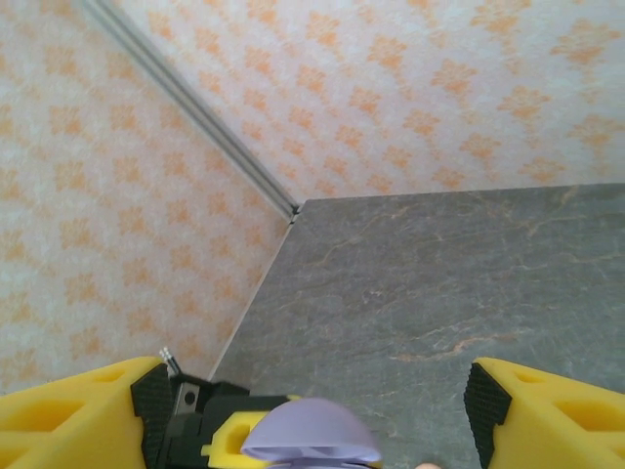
proximity winner the point at (99, 303) vs the point at (274, 215): point at (99, 303)
the point at (445, 152) camera distance (m): 0.619
farthest of the point at (108, 278) and the point at (3, 347): point at (108, 278)
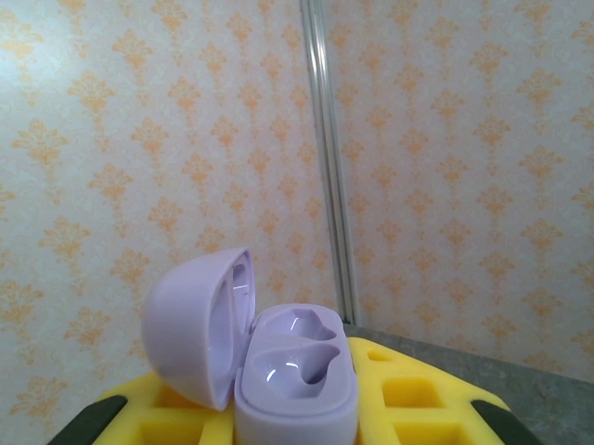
proximity winner the point at (544, 85) vs the point at (413, 143): point at (544, 85)
the point at (463, 172) camera distance (m): 0.680
farthest of the point at (298, 370) and the point at (203, 247): point at (203, 247)
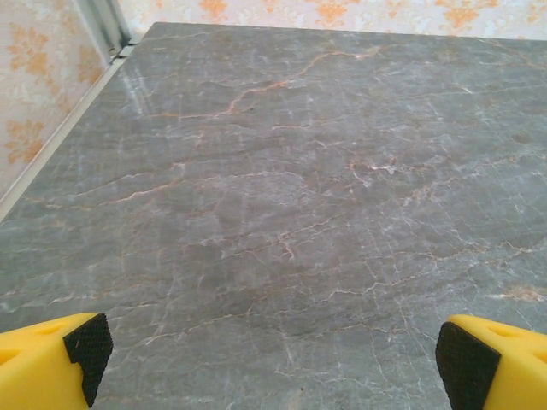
proximity winner the point at (255, 29) vs the point at (36, 382): point at (36, 382)
the point at (83, 237) camera distance (m): 0.252
farthest of the point at (261, 312) and the point at (473, 159): point at (473, 159)
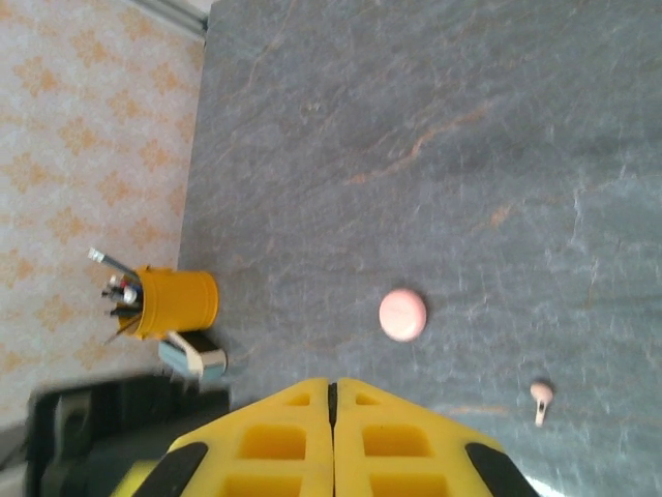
proximity winner the point at (116, 286) vs the point at (383, 246): point at (383, 246)
the point at (110, 93) camera distance (m): 0.671
farthest of the point at (621, 356) and the point at (292, 110): point at (292, 110)
